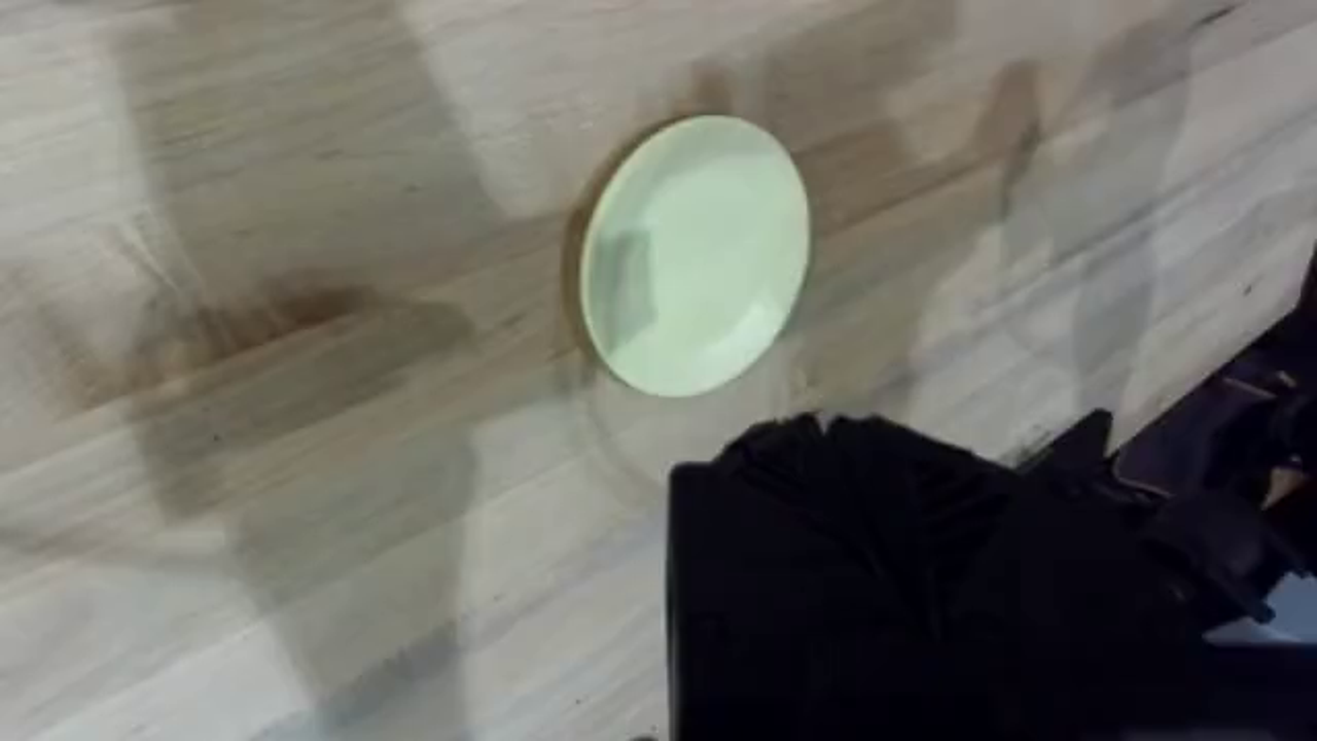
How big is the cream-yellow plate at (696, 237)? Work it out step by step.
True span ≈ 11.6 cm
Opposite edges: (630, 384), (758, 129)
Apparent span = sqrt((758 - 630)^2 + (384 - 129)^2) = 285 px
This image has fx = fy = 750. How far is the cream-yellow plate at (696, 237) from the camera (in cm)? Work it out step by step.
Depth = focal length * true span / apparent span = 750 * 11.6 / 285 = 30.5 cm
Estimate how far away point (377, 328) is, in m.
0.24
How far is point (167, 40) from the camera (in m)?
0.19
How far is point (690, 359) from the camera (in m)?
0.33
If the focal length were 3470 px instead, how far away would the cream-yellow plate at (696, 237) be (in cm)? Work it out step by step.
Depth = focal length * true span / apparent span = 3470 * 11.6 / 285 = 141.2 cm
